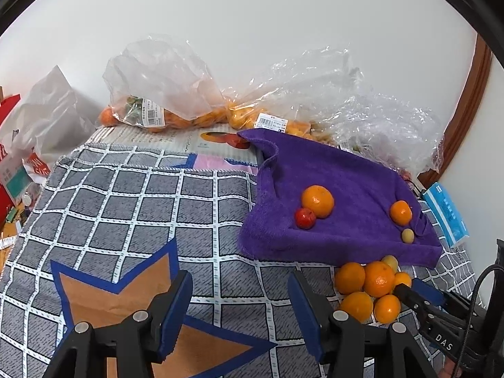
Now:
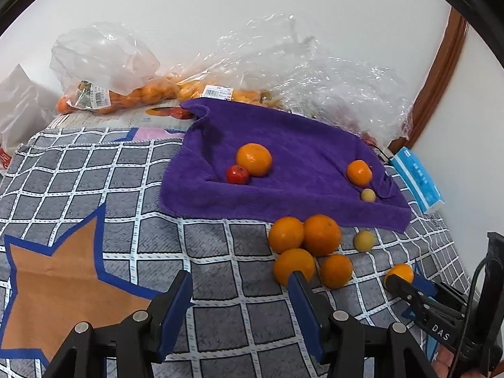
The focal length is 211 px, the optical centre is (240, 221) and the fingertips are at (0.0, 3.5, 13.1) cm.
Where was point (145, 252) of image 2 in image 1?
[229, 296]
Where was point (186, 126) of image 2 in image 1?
[245, 157]
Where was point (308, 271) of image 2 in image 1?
[366, 311]
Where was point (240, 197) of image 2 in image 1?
[315, 244]
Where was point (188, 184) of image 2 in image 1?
[272, 231]
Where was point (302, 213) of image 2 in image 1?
[360, 256]
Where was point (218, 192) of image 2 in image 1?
[296, 239]
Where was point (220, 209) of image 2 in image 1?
[293, 253]
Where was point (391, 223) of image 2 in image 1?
[425, 261]
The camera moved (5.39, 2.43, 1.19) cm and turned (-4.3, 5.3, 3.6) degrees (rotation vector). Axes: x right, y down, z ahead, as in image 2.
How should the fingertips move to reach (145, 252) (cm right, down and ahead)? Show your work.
Same point in image 1: (229, 296)
Lens distortion: too large to triangulate
Depth by eye ≈ 15.4 cm
Right of the camera ≈ -7.5 cm
Down from the camera ≈ 2.4 cm
Offset = (right, down, depth) − fingertips = (-7.5, 2.4, 15.4) − (0.0, 3.5, 13.1) = (-7.5, -1.1, 2.3) cm
If I closed now, would that point be between the fingertips? no
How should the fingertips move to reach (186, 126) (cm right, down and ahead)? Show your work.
Same point in image 1: (245, 157)
Lens distortion: too large to triangulate
Depth by eye ≈ 28.8 cm
Right of the camera ≈ -8.1 cm
Down from the camera ≈ -14.3 cm
Offset = (right, down, depth) − fingertips = (-8.1, -14.3, 28.8) − (0.0, 3.5, 13.1) = (-8.1, -17.8, 15.7) cm
If I closed now, would that point be between the fingertips? no
